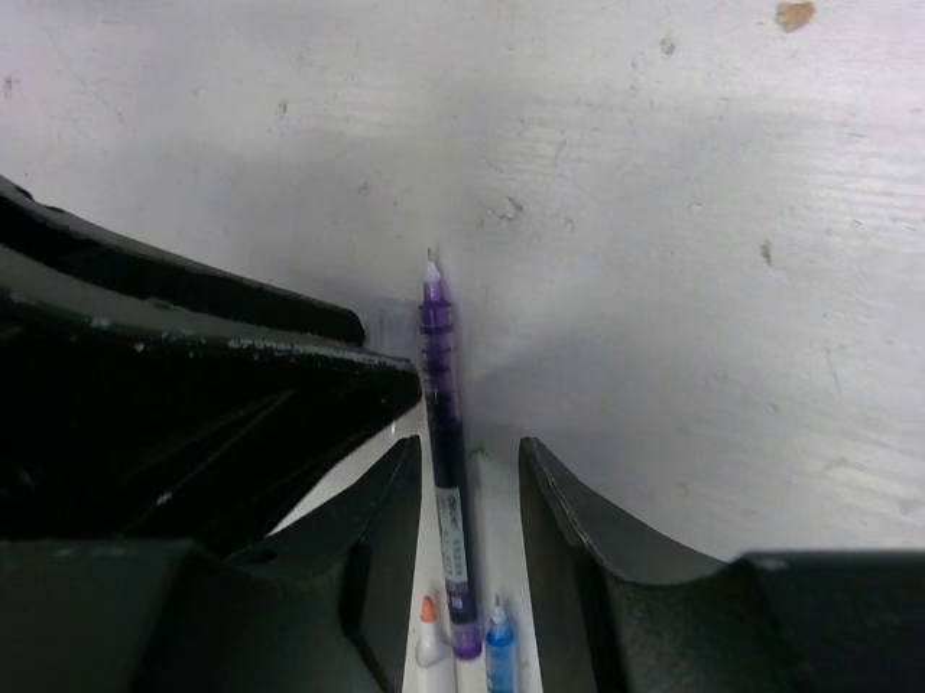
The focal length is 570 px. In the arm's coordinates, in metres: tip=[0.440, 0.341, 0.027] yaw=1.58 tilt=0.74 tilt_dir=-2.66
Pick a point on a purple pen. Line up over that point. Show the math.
Purple pen: pixel (448, 448)
Where the gripper would land: (481, 413)
Gap right in the image ≈ -0.007 m
Gap up in the image ≈ -0.009 m
Image right, in the arm's axes = (cos(yaw), sin(yaw)) = (cos(1.58), sin(1.58)) = (-0.009, 1.000)
Image up, in the arm's axes = (-sin(yaw), cos(yaw)) = (-1.000, -0.009)
Move = gap right * image right + gap up * image up = -0.007 * (-0.009, 1.000) + (-0.009) * (-1.000, -0.009) = (0.009, -0.007) m
Target = tip + move = (0.440, 0.341) + (0.009, -0.007) = (0.449, 0.334) m
Length of the move = sqrt(0.009^2 + (-0.007)^2) = 0.011 m
Lined up before moving (within 0.02 m)? 0.011 < 0.02, so yes
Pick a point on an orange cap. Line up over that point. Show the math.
Orange cap: pixel (428, 614)
Where the gripper would land: (481, 413)
Gap right in the image ≈ -0.017 m
Gap up in the image ≈ -0.067 m
Image right, in the arm's axes = (cos(yaw), sin(yaw)) = (cos(1.58), sin(1.58)) = (-0.009, 1.000)
Image up, in the arm's axes = (-sin(yaw), cos(yaw)) = (-1.000, -0.009)
Move = gap right * image right + gap up * image up = -0.017 * (-0.009, 1.000) + (-0.067) * (-1.000, -0.009) = (0.067, -0.016) m
Target = tip + move = (0.440, 0.341) + (0.067, -0.016) = (0.507, 0.325) m
Length of the move = sqrt(0.067^2 + (-0.016)^2) = 0.069 m
Lined up before moving (within 0.02 m)? 0.069 >= 0.02, so no
